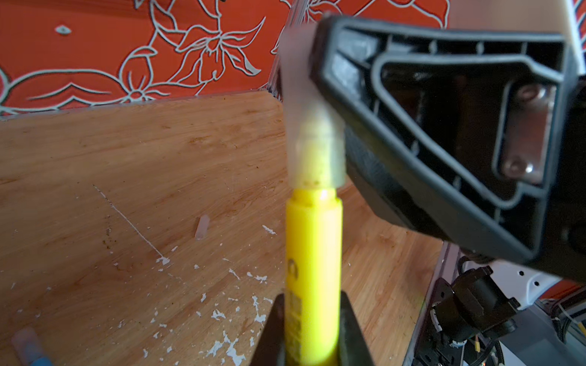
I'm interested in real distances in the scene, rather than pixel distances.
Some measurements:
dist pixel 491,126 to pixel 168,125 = 62 cm
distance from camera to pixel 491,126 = 7 cm
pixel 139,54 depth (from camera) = 56 cm
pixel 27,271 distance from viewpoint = 33 cm
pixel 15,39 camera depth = 42 cm
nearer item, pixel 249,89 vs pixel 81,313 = pixel 81,313
